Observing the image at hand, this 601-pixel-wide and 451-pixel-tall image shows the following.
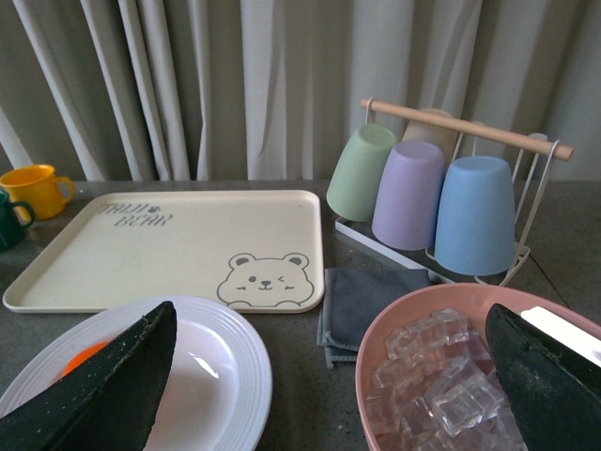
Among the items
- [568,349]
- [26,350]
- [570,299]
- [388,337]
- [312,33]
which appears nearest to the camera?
[568,349]

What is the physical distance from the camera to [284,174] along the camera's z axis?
27.00 inches

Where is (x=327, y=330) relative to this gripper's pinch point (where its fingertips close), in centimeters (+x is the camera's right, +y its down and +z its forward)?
(1.9, 7.9, 27.9)

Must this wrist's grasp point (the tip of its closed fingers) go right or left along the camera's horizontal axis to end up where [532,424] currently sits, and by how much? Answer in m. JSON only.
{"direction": "right", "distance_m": 0.044}

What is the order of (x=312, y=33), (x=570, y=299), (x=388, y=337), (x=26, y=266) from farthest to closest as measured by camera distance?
(x=312, y=33), (x=26, y=266), (x=570, y=299), (x=388, y=337)

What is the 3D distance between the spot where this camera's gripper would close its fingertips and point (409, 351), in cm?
21.2

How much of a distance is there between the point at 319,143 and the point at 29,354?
1.653ft

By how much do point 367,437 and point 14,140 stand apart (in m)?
0.738

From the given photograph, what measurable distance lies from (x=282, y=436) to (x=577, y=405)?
0.274 metres

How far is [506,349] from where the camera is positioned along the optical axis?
0.091m

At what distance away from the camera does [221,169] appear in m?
0.699

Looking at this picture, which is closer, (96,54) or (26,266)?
(26,266)

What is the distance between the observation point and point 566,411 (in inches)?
2.89

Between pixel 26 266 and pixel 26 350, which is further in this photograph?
pixel 26 266

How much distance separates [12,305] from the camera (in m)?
0.426

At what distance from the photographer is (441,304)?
309 mm

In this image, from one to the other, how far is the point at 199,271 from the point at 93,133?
380 mm

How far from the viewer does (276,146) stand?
64.8 centimetres

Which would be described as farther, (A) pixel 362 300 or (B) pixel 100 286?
(B) pixel 100 286

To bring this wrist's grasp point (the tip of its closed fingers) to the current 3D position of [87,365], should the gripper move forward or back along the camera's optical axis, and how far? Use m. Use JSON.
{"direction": "back", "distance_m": 0.027}

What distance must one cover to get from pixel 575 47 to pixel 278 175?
51.4 cm

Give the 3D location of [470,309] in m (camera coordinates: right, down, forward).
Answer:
(0.141, 0.066, 0.309)

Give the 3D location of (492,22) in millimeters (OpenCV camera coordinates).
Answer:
(276, -300, 534)

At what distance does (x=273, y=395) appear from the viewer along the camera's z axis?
333 mm

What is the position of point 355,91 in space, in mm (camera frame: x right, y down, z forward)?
(88, -222, 598)

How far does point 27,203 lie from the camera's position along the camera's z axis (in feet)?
1.803

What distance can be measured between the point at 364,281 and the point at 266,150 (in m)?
0.326
